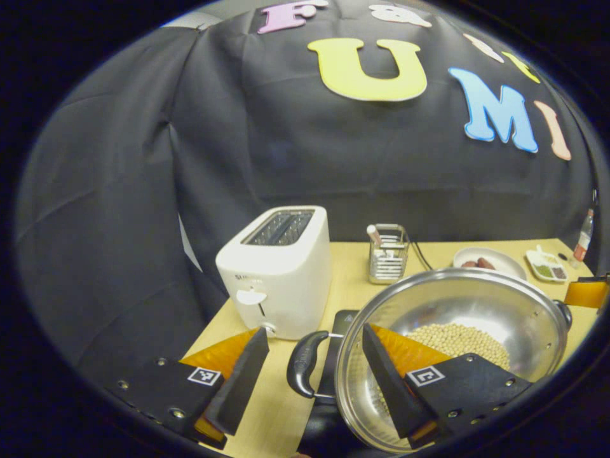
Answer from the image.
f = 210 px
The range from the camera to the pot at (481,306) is 17cm.
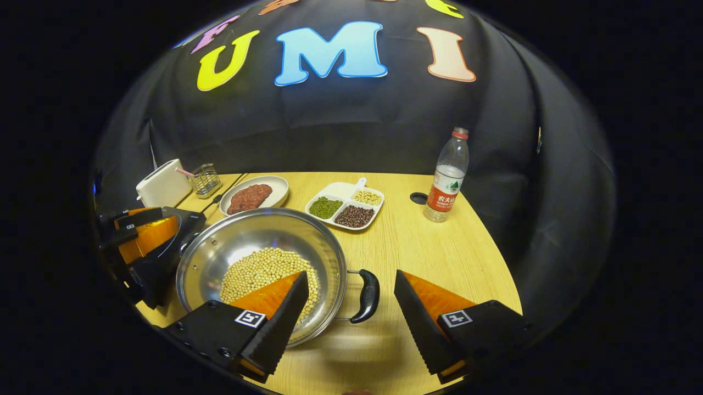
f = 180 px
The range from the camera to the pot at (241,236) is 29cm.
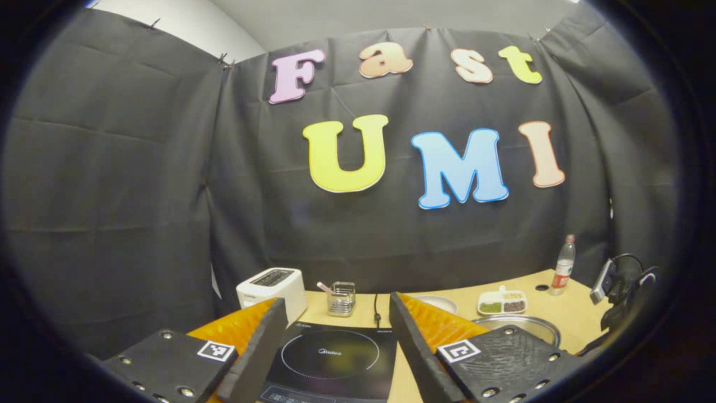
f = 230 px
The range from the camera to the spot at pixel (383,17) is 174cm.
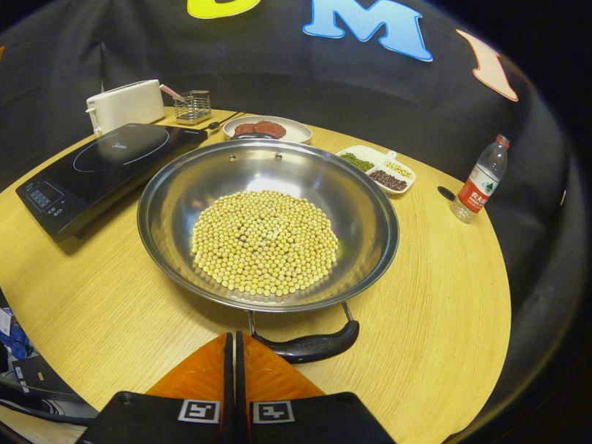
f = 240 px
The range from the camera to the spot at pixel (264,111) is 68cm.
